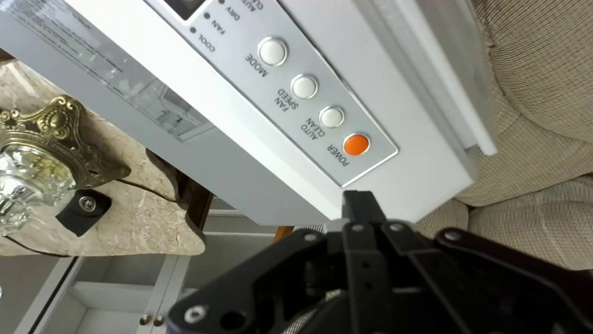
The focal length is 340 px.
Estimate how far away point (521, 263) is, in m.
0.104
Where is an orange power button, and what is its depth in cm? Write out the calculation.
Location: (357, 143)
Endpoints: (343, 144), (369, 144)
Size in pixels = 369 − 343 = 26 px
True size ≈ 1.6 cm
Depth = focal length × true size ÷ size in pixels = 340 × 1.6 ÷ 26 = 20.9 cm
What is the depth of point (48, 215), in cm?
77.4
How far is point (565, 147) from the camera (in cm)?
69.9
